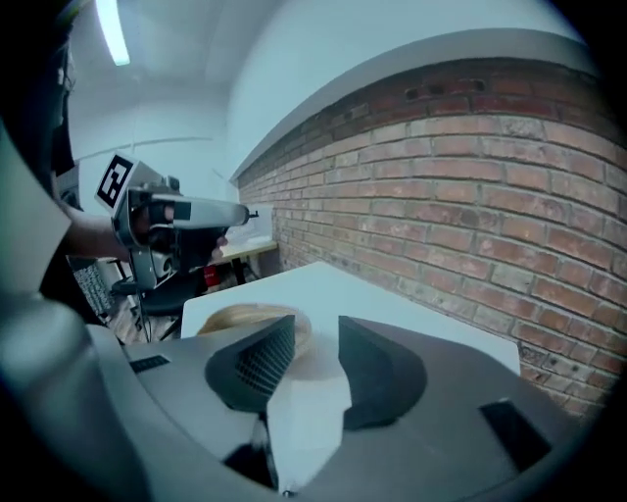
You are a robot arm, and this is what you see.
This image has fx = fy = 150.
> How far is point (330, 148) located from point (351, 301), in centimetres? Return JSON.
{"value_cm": 58.2}
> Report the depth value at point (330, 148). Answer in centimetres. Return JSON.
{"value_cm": 53.9}
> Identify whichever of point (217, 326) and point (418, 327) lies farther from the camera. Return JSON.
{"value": "point (418, 327)"}
